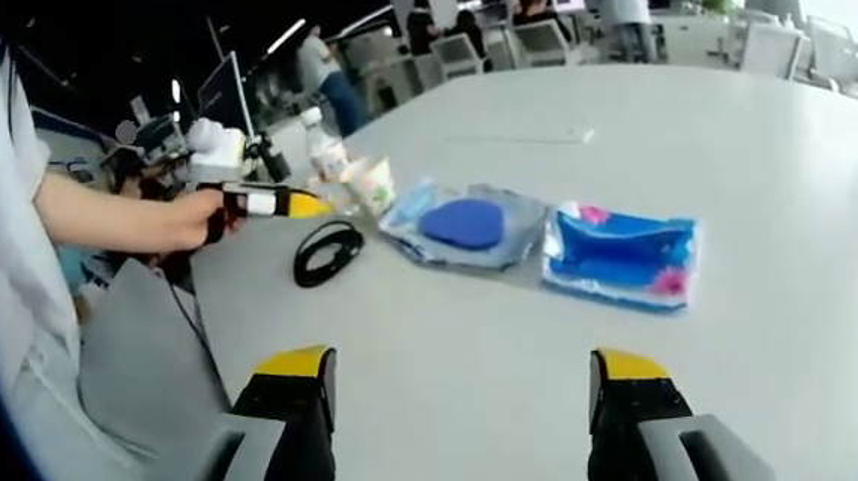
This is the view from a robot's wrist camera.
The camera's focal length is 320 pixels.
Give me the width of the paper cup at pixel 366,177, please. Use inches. roughly 2.4 inches
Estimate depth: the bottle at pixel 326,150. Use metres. roughly 0.431 metres
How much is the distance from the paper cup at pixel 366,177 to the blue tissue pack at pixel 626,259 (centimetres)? roughly 31.2 centimetres
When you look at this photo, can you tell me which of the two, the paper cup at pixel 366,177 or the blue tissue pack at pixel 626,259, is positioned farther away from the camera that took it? the paper cup
